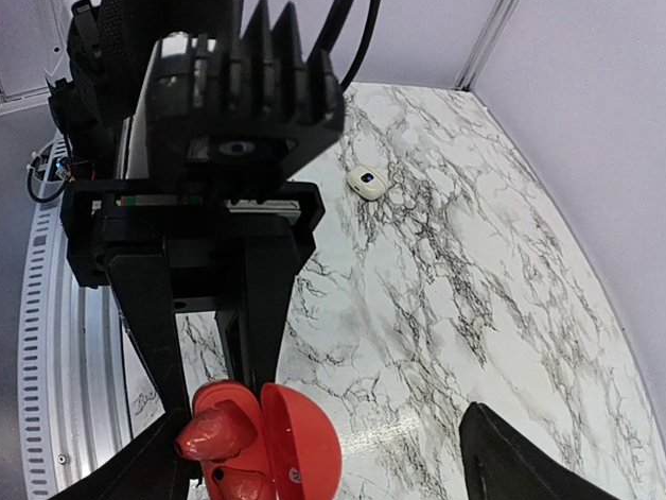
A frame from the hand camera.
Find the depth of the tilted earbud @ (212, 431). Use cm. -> About 8.6 cm from the camera.
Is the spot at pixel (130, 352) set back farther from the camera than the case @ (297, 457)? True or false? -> true
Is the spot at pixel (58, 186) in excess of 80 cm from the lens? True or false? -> false
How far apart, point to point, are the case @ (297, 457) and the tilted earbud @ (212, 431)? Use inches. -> Close to 0.9 in.
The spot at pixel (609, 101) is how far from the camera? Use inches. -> Somewhere near 18.6 in.
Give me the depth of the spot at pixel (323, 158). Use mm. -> I'd say 516 mm.
